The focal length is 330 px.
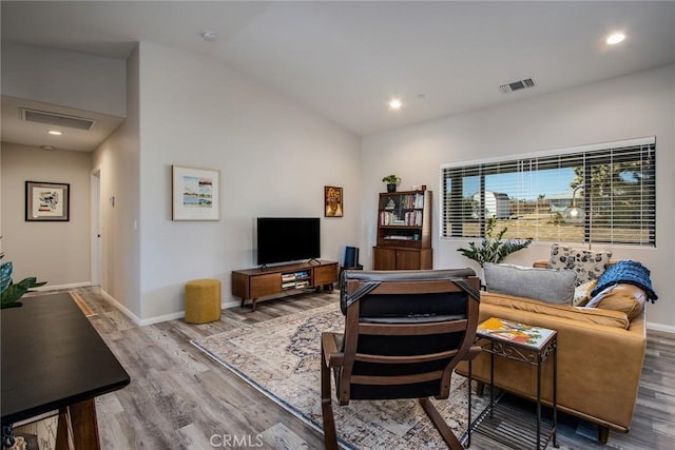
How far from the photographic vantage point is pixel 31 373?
3.08 ft

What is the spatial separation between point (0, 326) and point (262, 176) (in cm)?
385

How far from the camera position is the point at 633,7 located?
2.83 m

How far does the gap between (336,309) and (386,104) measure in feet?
10.6

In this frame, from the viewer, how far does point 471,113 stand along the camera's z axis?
5.11m

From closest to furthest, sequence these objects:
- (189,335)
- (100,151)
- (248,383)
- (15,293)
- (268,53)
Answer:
(15,293), (248,383), (189,335), (268,53), (100,151)

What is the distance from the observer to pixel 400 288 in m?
1.40

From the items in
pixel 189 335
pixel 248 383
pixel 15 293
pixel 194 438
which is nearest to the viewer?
pixel 15 293

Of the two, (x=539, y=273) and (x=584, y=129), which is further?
(x=584, y=129)

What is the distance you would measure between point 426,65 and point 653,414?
3.84 metres

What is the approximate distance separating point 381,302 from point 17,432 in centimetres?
196

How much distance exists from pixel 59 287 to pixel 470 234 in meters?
7.10

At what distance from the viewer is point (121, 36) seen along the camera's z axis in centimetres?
365

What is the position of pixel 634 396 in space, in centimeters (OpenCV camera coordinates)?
(152, 88, 168)

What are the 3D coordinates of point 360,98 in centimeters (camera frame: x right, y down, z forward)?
(35, -198, 511)

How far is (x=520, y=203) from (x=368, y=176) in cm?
278

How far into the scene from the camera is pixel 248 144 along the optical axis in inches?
189

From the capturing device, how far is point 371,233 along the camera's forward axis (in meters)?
6.42

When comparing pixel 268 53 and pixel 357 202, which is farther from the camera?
pixel 357 202

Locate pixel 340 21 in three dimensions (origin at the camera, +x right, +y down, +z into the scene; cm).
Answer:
(3, -215, 346)

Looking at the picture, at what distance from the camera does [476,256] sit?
15.8 feet

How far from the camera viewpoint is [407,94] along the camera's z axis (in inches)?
189

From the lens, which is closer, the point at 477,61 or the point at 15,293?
the point at 15,293
